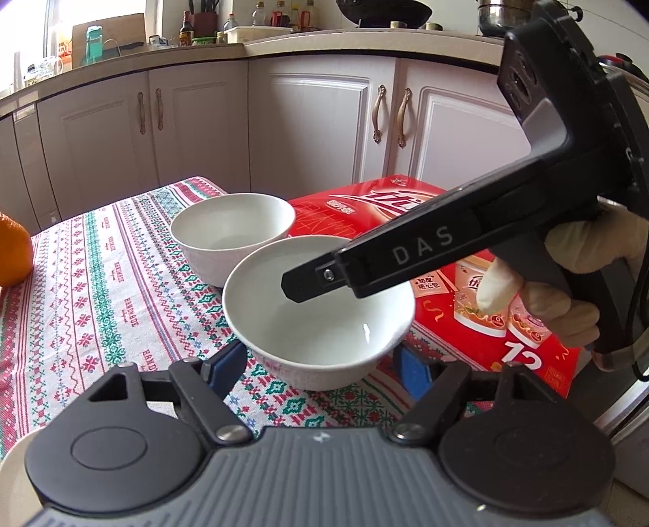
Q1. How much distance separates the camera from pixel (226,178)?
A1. 111 cm

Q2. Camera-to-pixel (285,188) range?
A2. 104 cm

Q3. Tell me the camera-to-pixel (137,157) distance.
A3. 81 cm

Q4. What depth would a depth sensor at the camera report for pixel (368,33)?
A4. 51 cm

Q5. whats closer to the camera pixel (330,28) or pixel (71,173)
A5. pixel (71,173)

